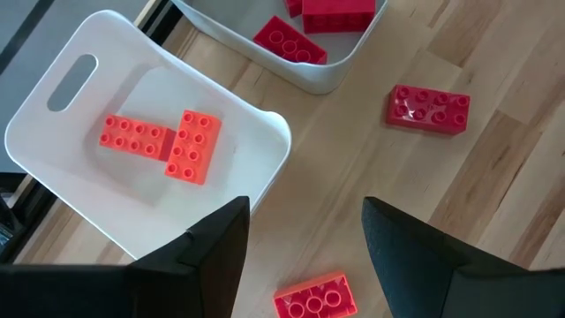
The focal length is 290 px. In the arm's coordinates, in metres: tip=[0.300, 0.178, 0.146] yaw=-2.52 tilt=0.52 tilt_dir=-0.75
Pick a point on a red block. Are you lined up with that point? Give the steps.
Red block: pixel (426, 109)
Where the gripper would land: (316, 209)
Offset right in the image: about 0.097 m
Offset up in the image: about 0.083 m
Image right, in the arm's axes = (cos(yaw), sin(yaw)) = (cos(-2.52), sin(-2.52)) = (-0.813, -0.582)
Image up, in the arm's axes = (-sin(yaw), cos(yaw)) = (0.582, -0.813)
Move = offset right * image right + offset up * image up = 0.097 * (-0.813, -0.582) + 0.083 * (0.582, -0.813) = (-0.031, -0.124) m
Target = tip + move = (0.300, 0.178) + (-0.031, -0.124) = (0.269, 0.054) m
Length of the move = sqrt((-0.031)^2 + (-0.124)^2) = 0.128 m
Lined up (within 0.02 m)? 0.128 >= 0.02, so no
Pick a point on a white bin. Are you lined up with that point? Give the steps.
White bin: pixel (142, 206)
Where the gripper would land: (316, 209)
Offset right in the image: about -0.168 m
Offset up in the image: about 0.003 m
Image right, in the arm's axes = (cos(yaw), sin(yaw)) = (cos(-2.52), sin(-2.52)) = (-0.813, -0.582)
Image up, in the arm's axes = (-sin(yaw), cos(yaw)) = (0.582, -0.813)
Move = offset right * image right + offset up * image up = -0.168 * (-0.813, -0.582) + 0.003 * (0.582, -0.813) = (0.138, 0.095) m
Target = tip + move = (0.300, 0.178) + (0.138, 0.095) = (0.438, 0.273) m
Length of the move = sqrt(0.138^2 + 0.095^2) = 0.168 m
Lined up (within 0.02 m)? 0.168 >= 0.02, so no
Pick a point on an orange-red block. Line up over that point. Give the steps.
Orange-red block: pixel (132, 136)
Where the gripper would land: (316, 209)
Offset right in the image: about -0.167 m
Offset up in the image: about 0.068 m
Image right, in the arm's axes = (cos(yaw), sin(yaw)) = (cos(-2.52), sin(-2.52)) = (-0.813, -0.582)
Image up, in the arm's axes = (-sin(yaw), cos(yaw)) = (0.582, -0.813)
Move = offset right * image right + offset up * image up = -0.167 * (-0.813, -0.582) + 0.068 * (0.582, -0.813) = (0.175, 0.042) m
Target = tip + move = (0.300, 0.178) + (0.175, 0.042) = (0.475, 0.220) m
Length of the move = sqrt(0.175^2 + 0.042^2) = 0.180 m
Lined up to begin with (within 0.02 m)? 0.180 >= 0.02, so no
